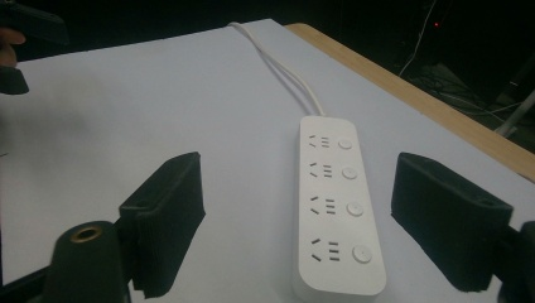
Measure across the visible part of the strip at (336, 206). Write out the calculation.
Physical size ≈ 6.6 cm
Opposite edges: (299, 206), (371, 206)
Size in the image = 371 - 299 = 72 px
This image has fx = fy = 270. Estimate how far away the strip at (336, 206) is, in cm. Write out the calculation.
Distance = focal length * physical size / size in the image = 270 * 6.6 / 72 = 24.8 cm
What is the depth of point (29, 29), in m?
0.26
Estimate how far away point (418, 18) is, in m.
1.85
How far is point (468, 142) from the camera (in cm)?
38.2
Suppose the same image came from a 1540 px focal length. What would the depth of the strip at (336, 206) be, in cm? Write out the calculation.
Distance = focal length * physical size / size in the image = 1540 * 6.6 / 72 = 141.2 cm
